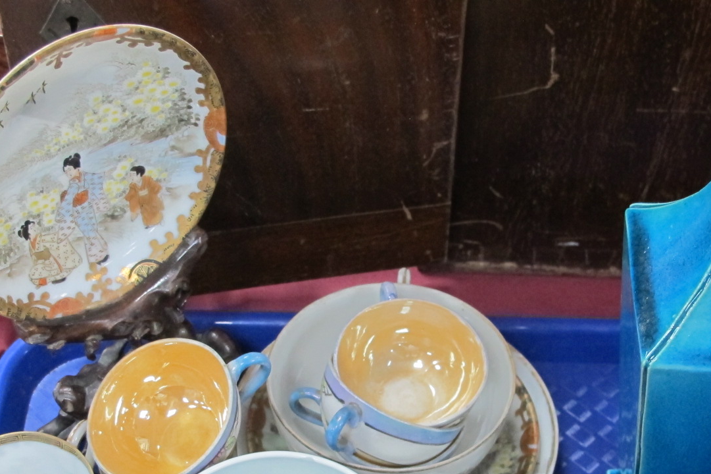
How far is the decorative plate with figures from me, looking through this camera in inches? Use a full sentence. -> In camera coordinates, the decorative plate with figures has a depth of 29.2 in.
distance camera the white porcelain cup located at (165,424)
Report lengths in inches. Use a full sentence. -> The white porcelain cup located at (165,424) sits 29.4 in from the camera.
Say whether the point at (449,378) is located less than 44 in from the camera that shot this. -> yes
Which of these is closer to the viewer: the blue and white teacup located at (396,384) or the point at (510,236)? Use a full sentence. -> The blue and white teacup located at (396,384) and the point at (510,236) differ in depth, and the closer of them is the blue and white teacup located at (396,384).
